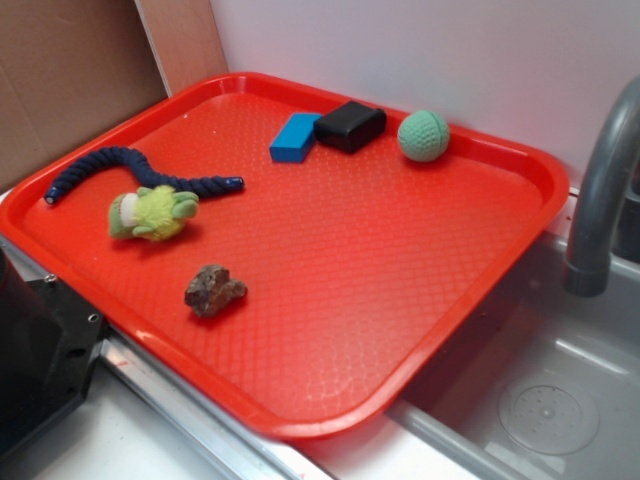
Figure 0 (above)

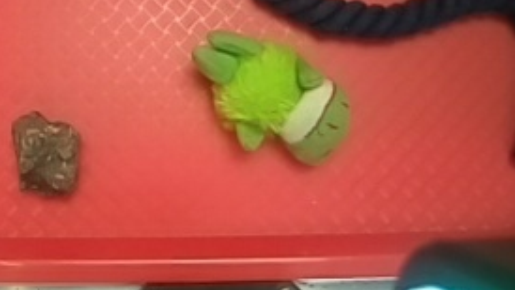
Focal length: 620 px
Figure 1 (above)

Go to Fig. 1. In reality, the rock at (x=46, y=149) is 1.1 inches wide.
